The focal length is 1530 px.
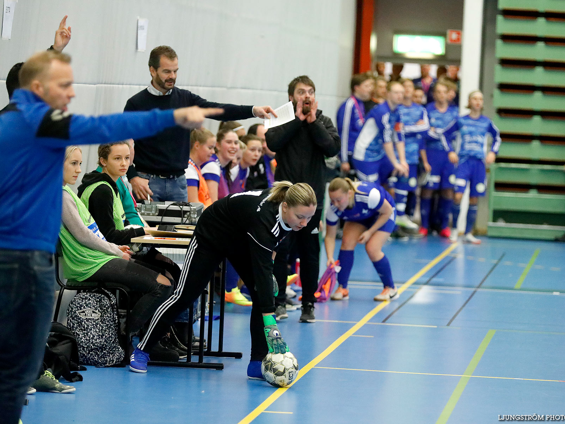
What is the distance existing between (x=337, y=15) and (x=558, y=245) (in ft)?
17.7

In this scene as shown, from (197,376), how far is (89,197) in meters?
1.52

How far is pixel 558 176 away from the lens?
86.3 feet

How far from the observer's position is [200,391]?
30.8 ft

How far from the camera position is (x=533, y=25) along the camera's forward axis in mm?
26426

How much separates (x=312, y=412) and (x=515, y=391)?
5.26ft

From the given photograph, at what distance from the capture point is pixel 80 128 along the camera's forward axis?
582 centimetres

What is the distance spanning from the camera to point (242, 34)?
19.0 m

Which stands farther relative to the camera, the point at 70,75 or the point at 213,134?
the point at 213,134

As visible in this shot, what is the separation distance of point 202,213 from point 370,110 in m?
12.9

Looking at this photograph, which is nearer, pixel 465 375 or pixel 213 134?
pixel 465 375

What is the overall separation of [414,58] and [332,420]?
76.8 feet

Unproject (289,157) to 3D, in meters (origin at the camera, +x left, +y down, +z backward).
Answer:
(-0.06, -0.47, -13.22)

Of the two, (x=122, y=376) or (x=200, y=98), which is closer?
(x=122, y=376)

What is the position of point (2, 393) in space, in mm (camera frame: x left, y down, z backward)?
(1101, 712, -6005)

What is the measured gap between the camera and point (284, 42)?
2181 centimetres

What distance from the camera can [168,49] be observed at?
11.5 metres

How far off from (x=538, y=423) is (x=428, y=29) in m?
23.2

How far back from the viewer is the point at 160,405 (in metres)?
8.79

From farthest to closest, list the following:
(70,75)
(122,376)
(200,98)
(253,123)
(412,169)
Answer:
1. (412,169)
2. (253,123)
3. (200,98)
4. (122,376)
5. (70,75)

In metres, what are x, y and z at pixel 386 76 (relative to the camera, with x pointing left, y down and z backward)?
(-2.15, -2.79, -31.54)

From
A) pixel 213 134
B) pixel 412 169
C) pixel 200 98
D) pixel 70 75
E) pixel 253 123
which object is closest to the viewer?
pixel 70 75

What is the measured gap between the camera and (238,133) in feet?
55.3
